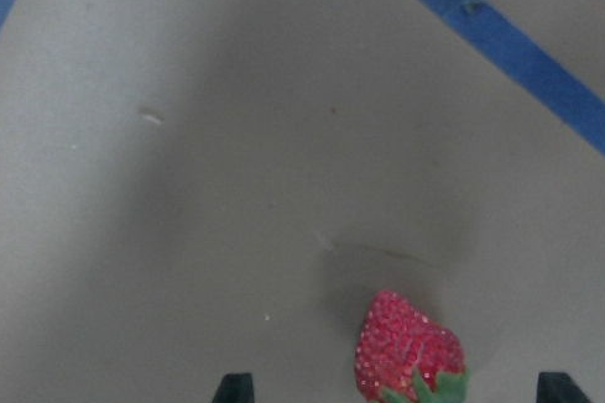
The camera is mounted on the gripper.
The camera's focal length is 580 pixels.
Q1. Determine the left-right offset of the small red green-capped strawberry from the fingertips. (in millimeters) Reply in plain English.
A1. It's 4 mm right.

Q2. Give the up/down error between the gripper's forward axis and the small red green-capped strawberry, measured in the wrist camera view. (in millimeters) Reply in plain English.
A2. 10 mm up relative to the gripper axis.

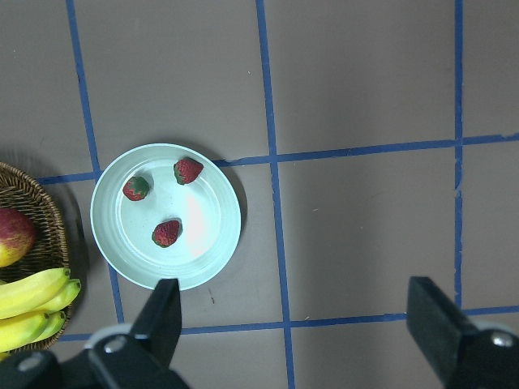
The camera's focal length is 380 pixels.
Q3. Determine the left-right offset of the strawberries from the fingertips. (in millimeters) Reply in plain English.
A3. It's 181 mm left.

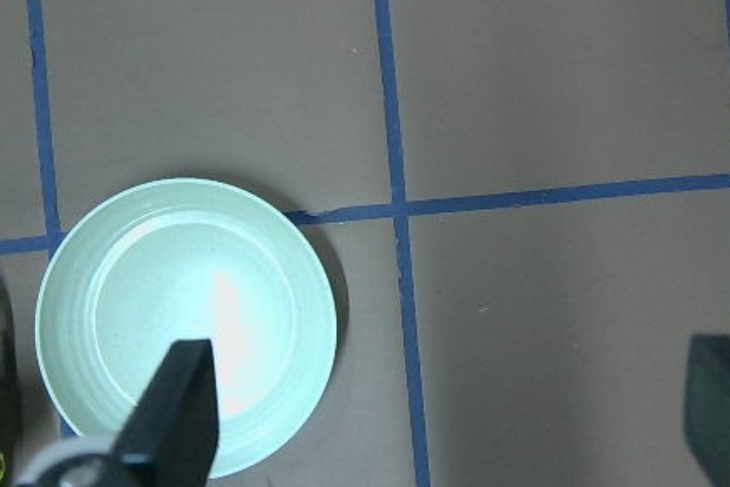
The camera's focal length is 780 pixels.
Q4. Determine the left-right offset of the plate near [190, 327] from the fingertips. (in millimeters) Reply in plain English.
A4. It's 157 mm left.

